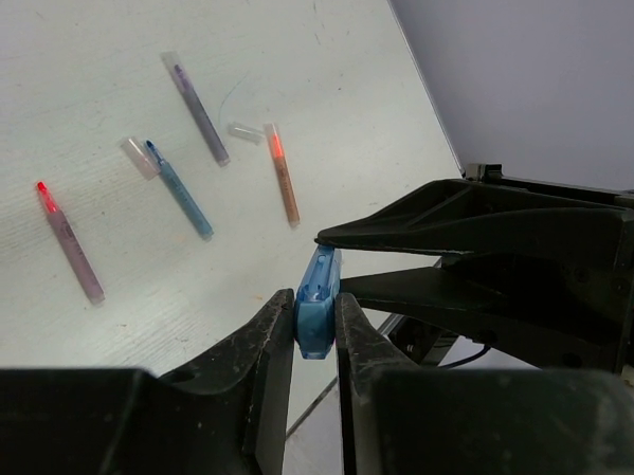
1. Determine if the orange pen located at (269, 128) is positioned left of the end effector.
yes
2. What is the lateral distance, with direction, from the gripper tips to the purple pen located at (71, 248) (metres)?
left by 0.207 m
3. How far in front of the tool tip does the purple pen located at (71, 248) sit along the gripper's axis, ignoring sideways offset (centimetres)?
approximately 13.3 cm
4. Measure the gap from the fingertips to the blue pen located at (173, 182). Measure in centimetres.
approximately 29.9 cm
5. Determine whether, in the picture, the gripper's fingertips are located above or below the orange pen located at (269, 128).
below
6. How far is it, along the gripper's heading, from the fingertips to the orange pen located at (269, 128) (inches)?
approximately 13.1 in
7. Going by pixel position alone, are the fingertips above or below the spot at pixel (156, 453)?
above
